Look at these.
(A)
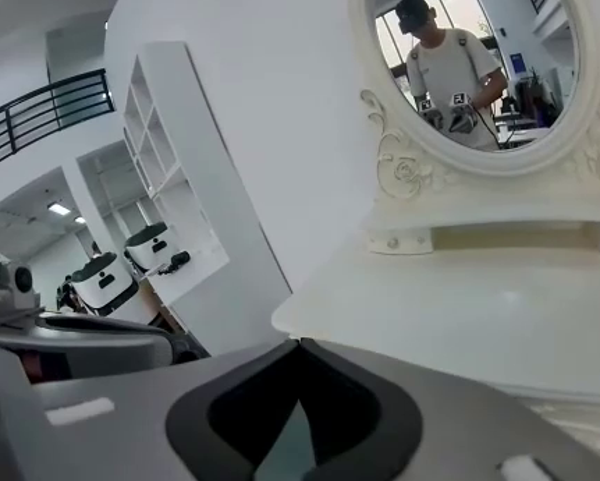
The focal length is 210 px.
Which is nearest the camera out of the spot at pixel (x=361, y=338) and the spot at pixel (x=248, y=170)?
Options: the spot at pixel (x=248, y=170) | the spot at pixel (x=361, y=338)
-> the spot at pixel (x=361, y=338)
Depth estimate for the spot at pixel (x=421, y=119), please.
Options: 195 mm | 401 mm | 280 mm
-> 401 mm
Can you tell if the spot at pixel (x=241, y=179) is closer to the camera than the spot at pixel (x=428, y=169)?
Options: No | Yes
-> No
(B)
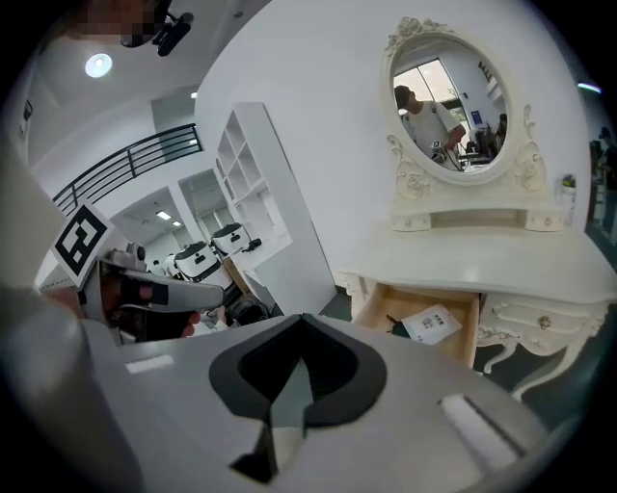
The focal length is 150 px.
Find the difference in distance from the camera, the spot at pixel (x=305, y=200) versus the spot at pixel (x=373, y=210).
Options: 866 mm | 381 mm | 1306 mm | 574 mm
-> 381 mm
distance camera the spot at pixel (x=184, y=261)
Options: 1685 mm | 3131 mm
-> 1685 mm
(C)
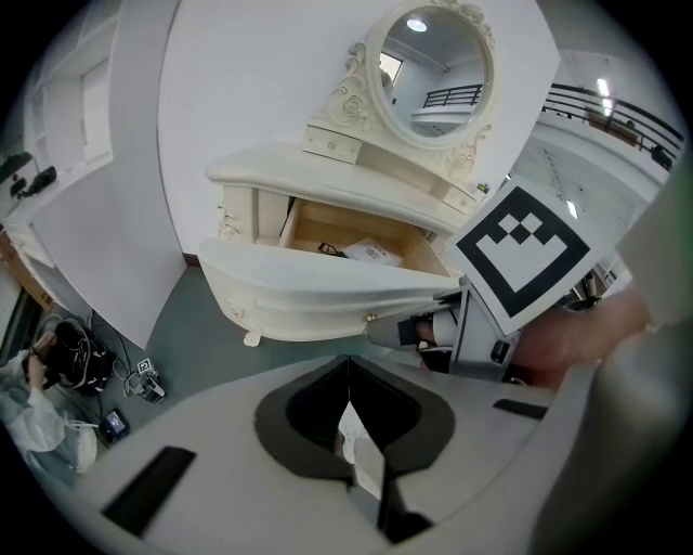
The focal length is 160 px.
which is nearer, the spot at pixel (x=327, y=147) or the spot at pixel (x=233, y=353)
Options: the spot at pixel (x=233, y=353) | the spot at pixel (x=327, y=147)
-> the spot at pixel (x=327, y=147)
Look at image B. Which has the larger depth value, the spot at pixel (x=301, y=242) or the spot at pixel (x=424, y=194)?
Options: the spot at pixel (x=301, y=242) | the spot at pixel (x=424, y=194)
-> the spot at pixel (x=301, y=242)
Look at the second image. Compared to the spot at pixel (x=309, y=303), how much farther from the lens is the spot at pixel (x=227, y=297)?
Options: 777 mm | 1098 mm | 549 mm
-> 777 mm
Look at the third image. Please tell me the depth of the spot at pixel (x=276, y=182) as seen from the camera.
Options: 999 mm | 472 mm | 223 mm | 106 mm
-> 223 mm
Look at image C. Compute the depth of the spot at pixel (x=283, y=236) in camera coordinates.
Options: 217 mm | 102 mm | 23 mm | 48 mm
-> 217 mm
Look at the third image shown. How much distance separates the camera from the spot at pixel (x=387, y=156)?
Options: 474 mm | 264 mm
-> 474 mm
